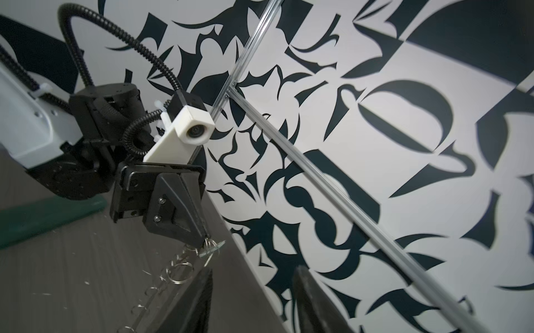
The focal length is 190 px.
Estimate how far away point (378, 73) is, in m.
0.517
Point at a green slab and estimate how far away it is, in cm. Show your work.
Location: (49, 219)
Edges: (43, 199), (54, 228)
Size in the image = √((54 − 43)² + (228 − 199)²) = 31 px
True size ≈ 7.3 cm
Distance = focal length × true size / size in the image = 190 × 7.3 / 31 = 44.7 cm
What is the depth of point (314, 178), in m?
0.584
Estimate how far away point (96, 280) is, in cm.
40.9
